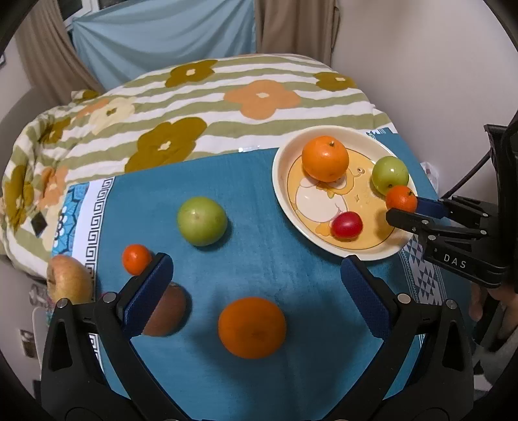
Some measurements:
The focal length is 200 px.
> Suppose the planner mirrors the frame horizontally. Which side, right or left, holds the red tomato-like fruit at (348, 225)?
left
> From the camera's view, which side of the red tomato-like fruit at (348, 225) should I push, right or left, to slide it away from the apple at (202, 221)?
left
